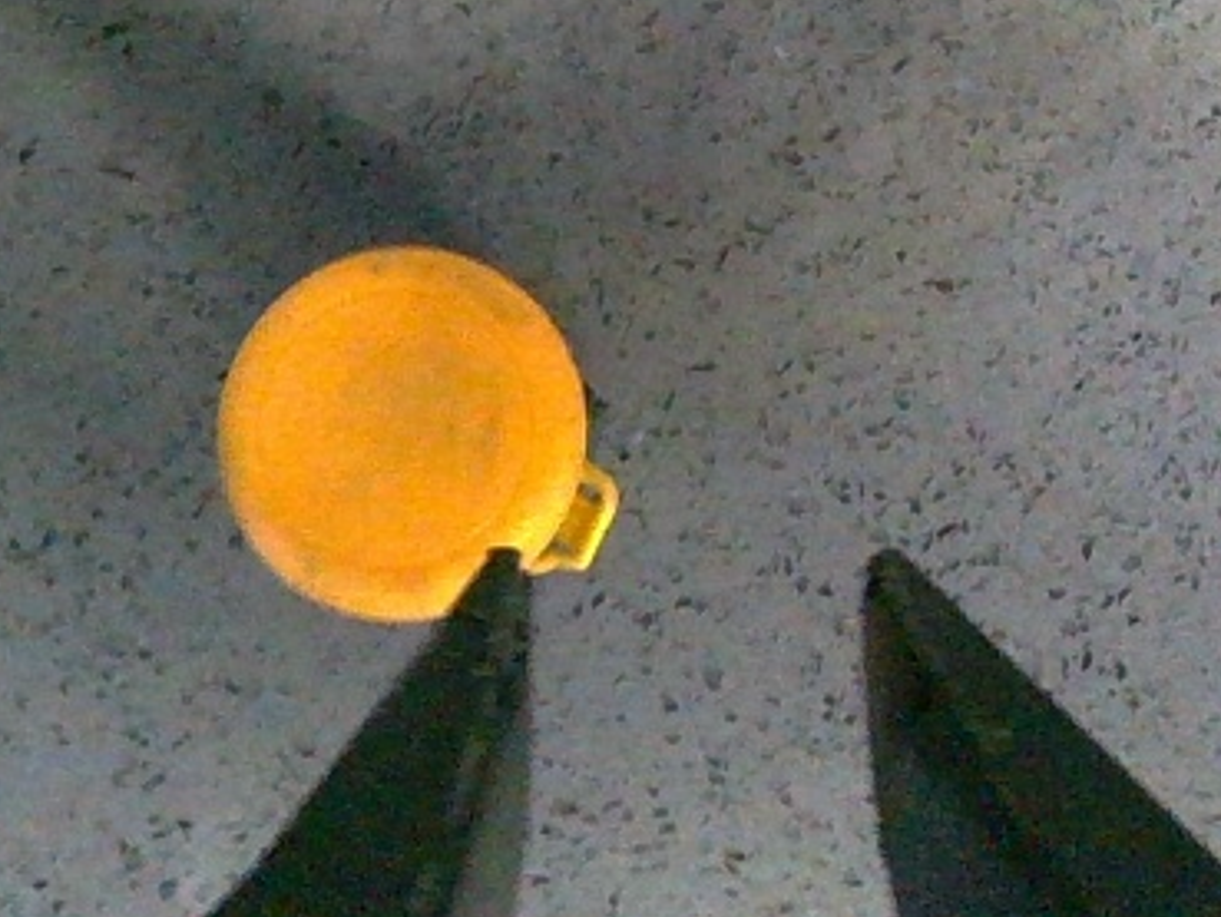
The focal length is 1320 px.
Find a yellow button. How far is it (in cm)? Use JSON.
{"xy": [402, 395], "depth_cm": 13.0}
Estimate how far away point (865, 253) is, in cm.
20.6
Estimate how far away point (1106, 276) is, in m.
0.20
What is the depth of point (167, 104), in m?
0.21
